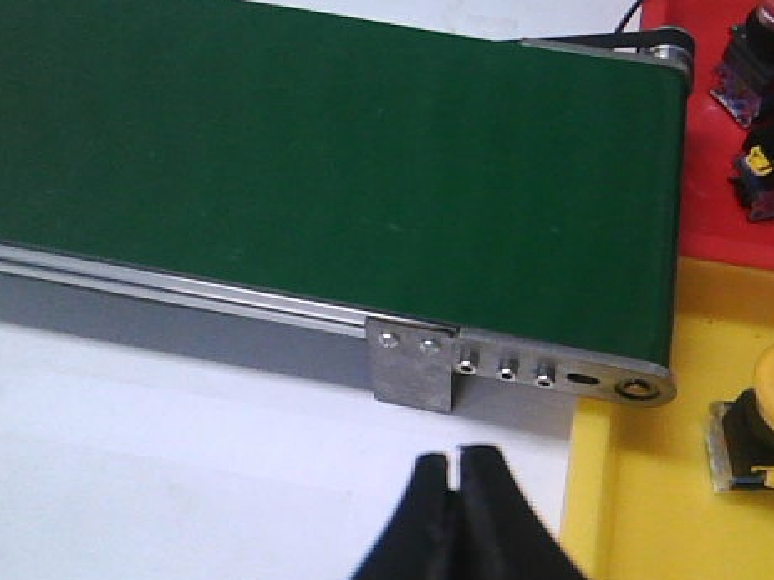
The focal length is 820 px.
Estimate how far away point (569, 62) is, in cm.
36.7
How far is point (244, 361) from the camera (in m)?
0.365
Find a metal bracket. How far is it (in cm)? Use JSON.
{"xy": [410, 355], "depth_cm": 31.4}
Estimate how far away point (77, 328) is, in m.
0.372
